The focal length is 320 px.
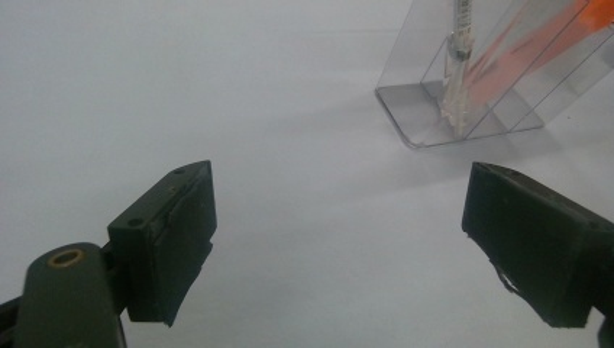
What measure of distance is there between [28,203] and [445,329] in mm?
197

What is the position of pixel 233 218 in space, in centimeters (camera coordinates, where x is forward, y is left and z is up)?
(15.4, 3.6, -2.2)

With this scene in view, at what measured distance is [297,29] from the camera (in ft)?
0.85

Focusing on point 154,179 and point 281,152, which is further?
point 281,152

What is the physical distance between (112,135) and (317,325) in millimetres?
144

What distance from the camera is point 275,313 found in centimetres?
13.2

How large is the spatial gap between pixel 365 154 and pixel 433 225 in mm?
56

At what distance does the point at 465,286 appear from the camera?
0.15 m

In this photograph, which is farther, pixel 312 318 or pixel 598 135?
pixel 598 135

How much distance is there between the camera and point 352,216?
0.17m

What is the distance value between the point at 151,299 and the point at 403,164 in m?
0.16

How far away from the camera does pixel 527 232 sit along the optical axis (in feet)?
0.25

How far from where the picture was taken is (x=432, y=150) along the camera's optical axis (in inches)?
8.03

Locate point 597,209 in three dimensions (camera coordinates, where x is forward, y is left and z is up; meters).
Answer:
(0.198, -0.184, -0.022)

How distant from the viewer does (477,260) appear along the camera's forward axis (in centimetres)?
16.3

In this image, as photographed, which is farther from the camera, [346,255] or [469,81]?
[469,81]

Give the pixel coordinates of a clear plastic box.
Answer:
[464, 109]

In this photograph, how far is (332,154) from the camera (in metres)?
0.19
